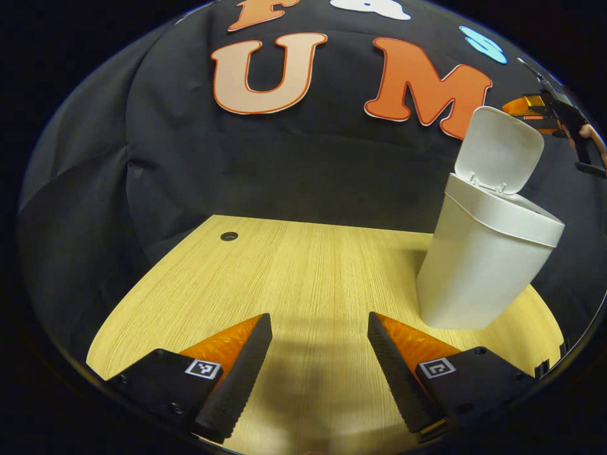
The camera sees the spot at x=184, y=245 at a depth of 0.486 m.
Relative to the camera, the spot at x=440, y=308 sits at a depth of 0.254 m.
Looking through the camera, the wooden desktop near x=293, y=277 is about 0.406 m away.
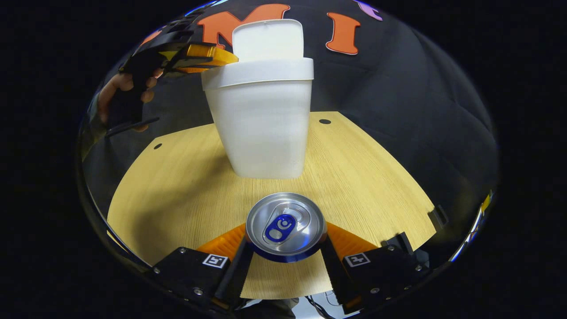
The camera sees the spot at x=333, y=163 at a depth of 0.356 m.
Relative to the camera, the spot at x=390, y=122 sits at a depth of 0.519 m.
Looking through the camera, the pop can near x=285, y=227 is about 0.099 m away.
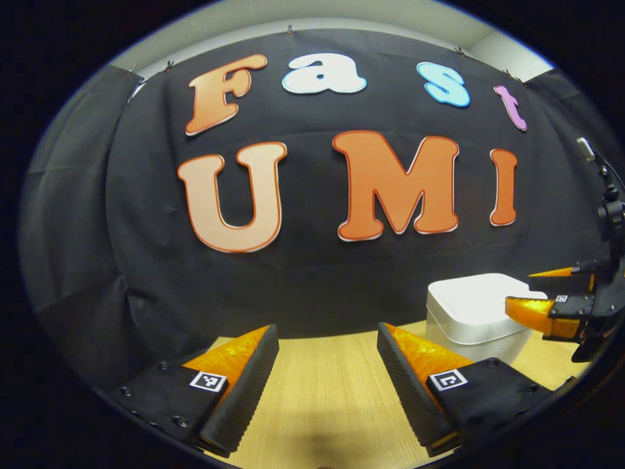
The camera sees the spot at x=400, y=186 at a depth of 0.456 m.
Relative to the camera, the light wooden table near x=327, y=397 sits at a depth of 0.331 m.
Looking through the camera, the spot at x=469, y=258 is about 0.510 m away.
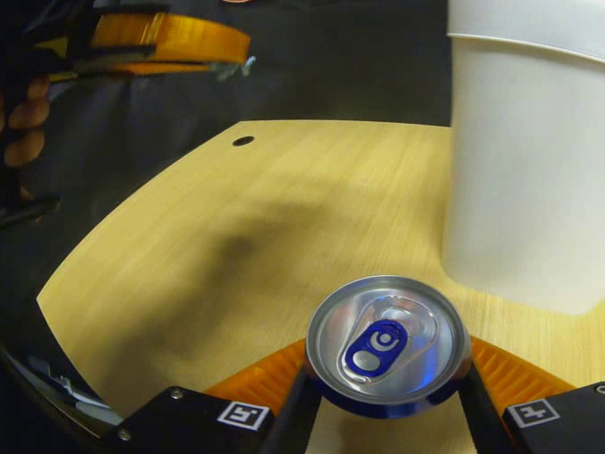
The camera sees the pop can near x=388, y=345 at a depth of 0.097 m.
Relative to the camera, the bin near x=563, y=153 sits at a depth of 0.104 m.
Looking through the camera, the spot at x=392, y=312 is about 0.105 m away.
